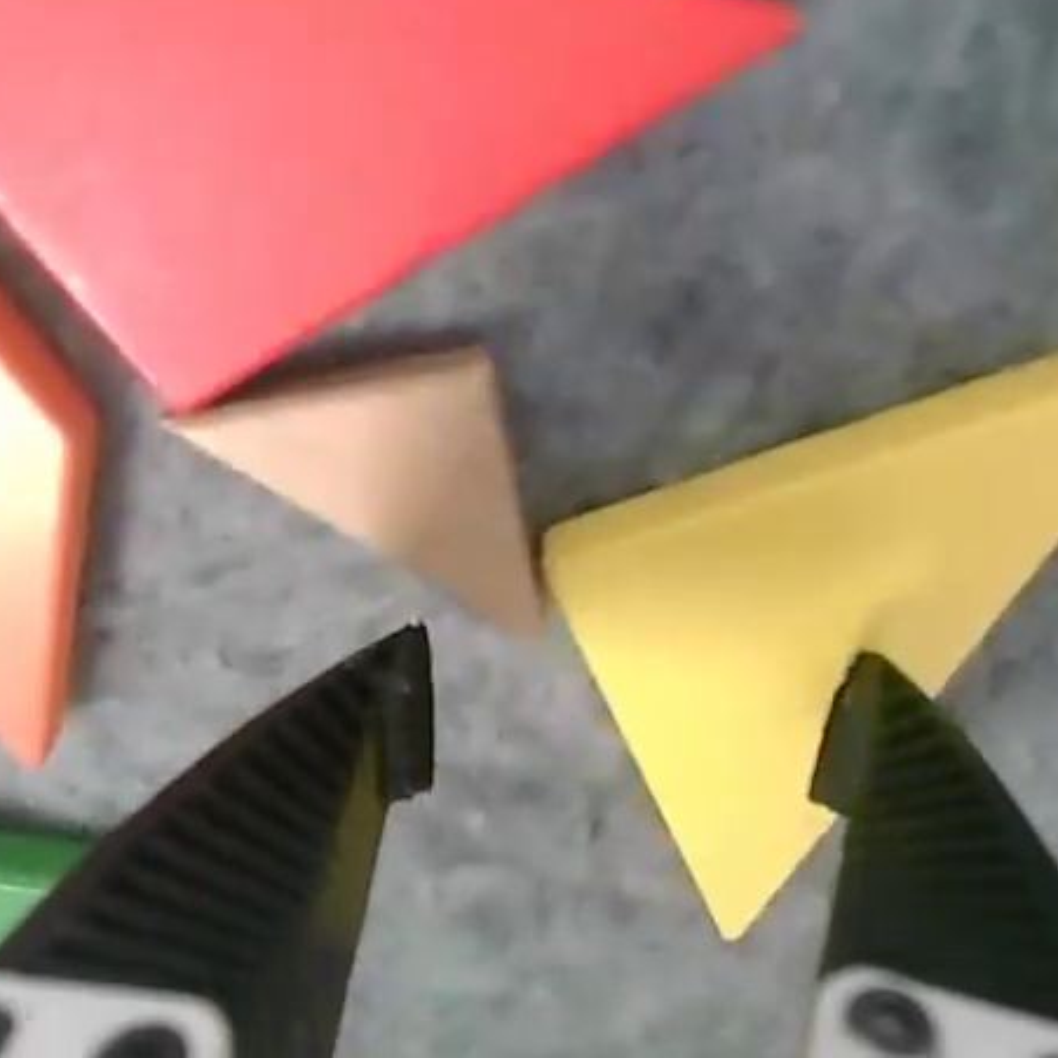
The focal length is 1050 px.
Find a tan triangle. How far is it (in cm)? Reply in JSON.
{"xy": [390, 472], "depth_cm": 11.1}
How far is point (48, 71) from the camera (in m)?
0.091
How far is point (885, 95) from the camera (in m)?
0.097
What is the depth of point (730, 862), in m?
0.141
